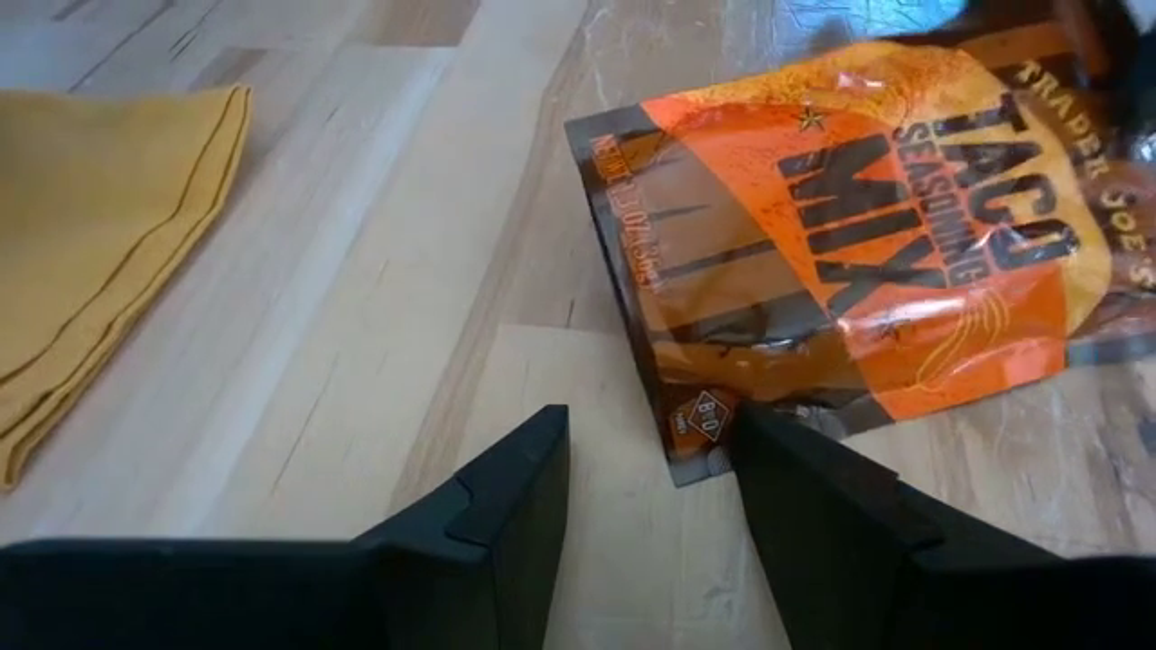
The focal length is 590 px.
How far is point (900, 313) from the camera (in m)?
0.094
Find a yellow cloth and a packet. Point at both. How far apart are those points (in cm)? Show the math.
Yellow cloth: pixel (118, 168), depth ≈ 14.4 cm
Packet: pixel (873, 208), depth ≈ 9.6 cm
Gap in the image plane ≈ 16.5 cm
Depth gap = 14.4 - 9.6 = 4.8 cm
Distance = √(gap in the image plane² + depth gap²) = √(16.5² + 4.8²) = 17.2 cm
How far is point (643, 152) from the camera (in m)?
0.099
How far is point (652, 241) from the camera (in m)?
0.096
